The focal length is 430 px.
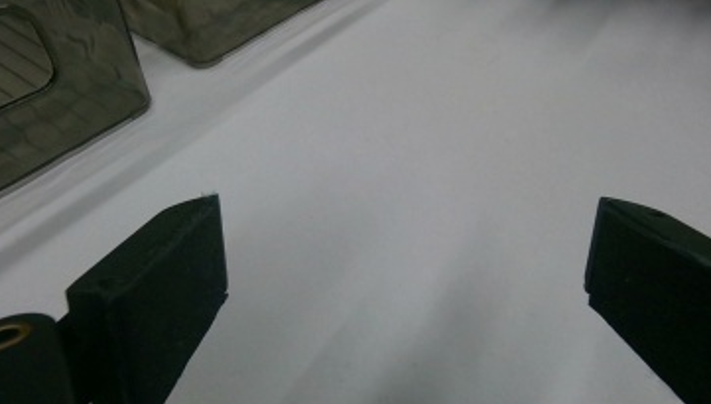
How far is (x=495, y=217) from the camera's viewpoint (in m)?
0.18

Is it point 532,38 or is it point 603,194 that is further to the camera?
point 532,38

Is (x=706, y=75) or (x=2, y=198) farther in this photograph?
(x=706, y=75)

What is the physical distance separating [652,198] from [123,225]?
0.743 feet

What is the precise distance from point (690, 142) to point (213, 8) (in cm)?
25.5

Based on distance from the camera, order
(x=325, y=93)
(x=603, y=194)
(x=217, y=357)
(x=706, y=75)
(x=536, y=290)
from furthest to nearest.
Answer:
(x=706, y=75), (x=325, y=93), (x=603, y=194), (x=536, y=290), (x=217, y=357)

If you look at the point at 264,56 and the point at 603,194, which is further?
the point at 264,56

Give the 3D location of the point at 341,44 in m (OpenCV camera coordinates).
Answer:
(-0.008, -0.094, 0.252)

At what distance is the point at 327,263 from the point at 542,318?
79 mm

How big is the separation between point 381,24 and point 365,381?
21.8 cm

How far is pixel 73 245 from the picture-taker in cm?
15.6

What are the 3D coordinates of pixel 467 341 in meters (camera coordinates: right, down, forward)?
(0.038, 0.047, 0.143)

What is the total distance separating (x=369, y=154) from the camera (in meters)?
0.20

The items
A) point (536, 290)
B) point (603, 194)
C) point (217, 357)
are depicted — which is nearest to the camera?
point (217, 357)

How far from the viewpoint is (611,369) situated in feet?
0.46

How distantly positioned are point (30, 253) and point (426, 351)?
0.14m

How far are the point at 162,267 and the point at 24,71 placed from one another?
0.673 feet

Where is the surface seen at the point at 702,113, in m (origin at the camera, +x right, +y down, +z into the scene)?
(0.199, -0.051, 0.236)

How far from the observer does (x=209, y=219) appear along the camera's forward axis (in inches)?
3.40

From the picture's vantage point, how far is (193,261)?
80mm

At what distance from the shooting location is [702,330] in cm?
6.4

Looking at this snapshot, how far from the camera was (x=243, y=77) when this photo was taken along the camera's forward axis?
22.5 cm

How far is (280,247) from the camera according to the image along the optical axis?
0.16 m
